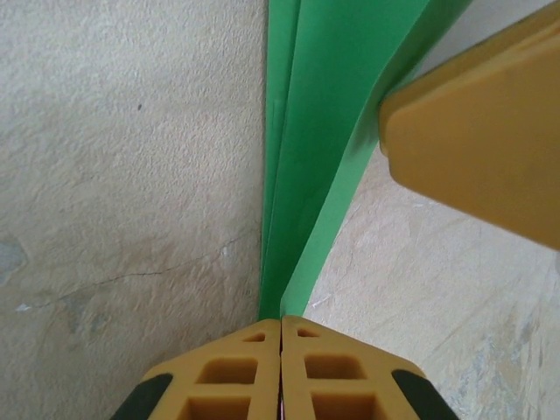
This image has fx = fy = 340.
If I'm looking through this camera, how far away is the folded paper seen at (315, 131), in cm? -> 10.0 cm
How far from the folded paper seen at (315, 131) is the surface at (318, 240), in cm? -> 3.3 cm
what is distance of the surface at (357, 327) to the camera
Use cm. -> 12.0 cm
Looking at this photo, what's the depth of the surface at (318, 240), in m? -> 0.105 m
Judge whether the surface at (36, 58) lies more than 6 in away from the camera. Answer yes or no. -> no
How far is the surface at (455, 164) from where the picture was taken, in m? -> 0.061 m
